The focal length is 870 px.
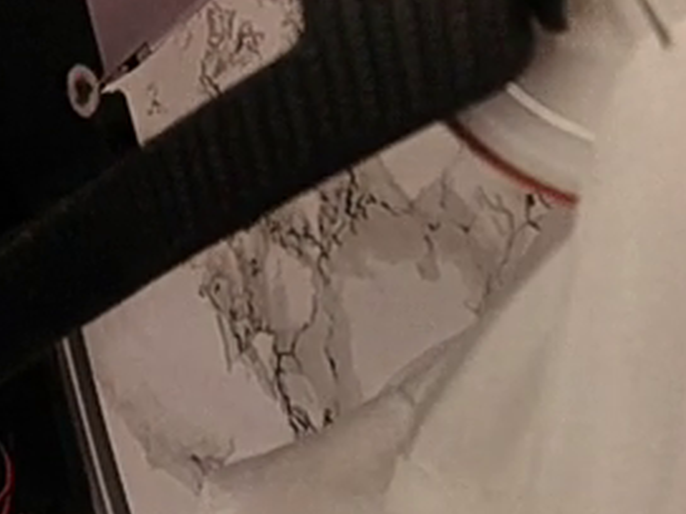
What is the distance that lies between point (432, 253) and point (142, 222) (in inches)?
10.40

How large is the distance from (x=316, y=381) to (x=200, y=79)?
203mm

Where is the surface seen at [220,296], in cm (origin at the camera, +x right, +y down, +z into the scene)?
(-5.4, 1.7, 38.2)

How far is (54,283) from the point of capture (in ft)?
0.231

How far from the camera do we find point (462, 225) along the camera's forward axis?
12.80 inches

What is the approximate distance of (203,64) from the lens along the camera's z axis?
465mm

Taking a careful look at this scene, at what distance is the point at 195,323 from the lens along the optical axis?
1.259 ft

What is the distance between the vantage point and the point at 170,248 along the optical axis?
0.068m

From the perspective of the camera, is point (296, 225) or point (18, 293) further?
point (296, 225)

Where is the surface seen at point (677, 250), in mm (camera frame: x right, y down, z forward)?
(24, -1, 61)

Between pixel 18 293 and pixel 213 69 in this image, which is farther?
pixel 213 69

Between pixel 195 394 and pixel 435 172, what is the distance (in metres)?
0.137

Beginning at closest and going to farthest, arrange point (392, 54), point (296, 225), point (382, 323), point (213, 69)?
point (392, 54)
point (382, 323)
point (296, 225)
point (213, 69)

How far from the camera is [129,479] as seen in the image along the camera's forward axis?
1.215ft

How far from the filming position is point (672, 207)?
0.060 metres

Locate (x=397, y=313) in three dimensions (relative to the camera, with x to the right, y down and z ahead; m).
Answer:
(0.020, 0.021, 0.325)

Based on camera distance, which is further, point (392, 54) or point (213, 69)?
point (213, 69)

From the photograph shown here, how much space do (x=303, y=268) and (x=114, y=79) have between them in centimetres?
22.9

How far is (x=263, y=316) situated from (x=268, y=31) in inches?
6.40

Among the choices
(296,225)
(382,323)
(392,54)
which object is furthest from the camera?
(296,225)

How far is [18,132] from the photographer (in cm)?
9.3

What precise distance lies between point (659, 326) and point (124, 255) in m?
0.043

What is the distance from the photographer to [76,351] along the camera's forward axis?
0.424 metres
